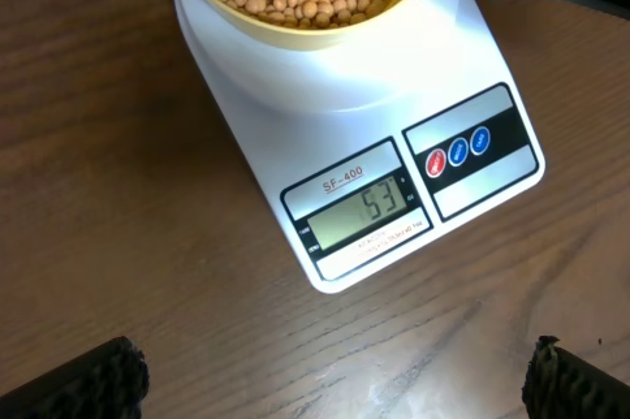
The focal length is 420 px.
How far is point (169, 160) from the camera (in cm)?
23.0
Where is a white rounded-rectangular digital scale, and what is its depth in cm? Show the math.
Pixel: (311, 116)
Opposite edges: (239, 147), (484, 21)
Size in the image = sqrt((484 - 239)^2 + (147 - 21)^2) = 276 px
Actual size ≈ 15.1 cm
Distance from the camera = focal length * actual size / size in the image = 420 * 15.1 / 276 = 23.0 cm
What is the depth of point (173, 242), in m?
0.229
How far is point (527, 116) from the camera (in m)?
0.260
